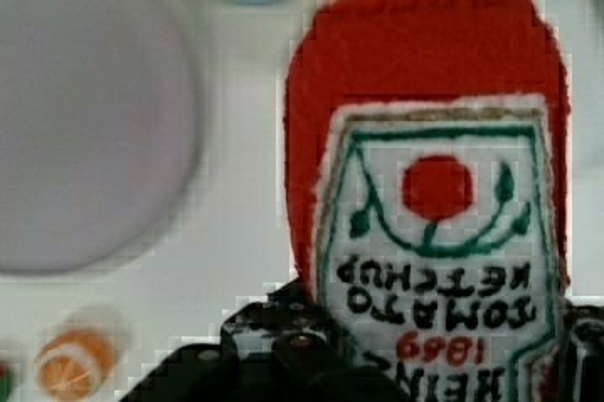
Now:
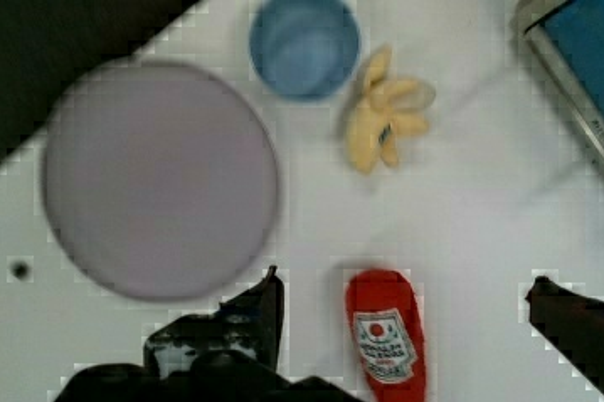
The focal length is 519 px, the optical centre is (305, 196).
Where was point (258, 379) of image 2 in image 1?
on the gripper
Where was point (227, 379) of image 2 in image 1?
on the gripper
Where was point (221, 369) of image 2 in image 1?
on the gripper
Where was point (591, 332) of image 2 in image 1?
on the gripper
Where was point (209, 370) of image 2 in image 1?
on the gripper
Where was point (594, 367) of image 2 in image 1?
on the gripper
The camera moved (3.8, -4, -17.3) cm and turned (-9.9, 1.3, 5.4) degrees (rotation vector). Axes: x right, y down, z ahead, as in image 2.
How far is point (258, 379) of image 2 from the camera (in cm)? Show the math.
Match in image 1: it moves with the camera, so can't triangulate
Depth ≈ 9.6 cm
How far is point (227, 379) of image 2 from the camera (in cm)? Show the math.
Match in image 1: it moves with the camera, so can't triangulate
Depth ≈ 9.6 cm
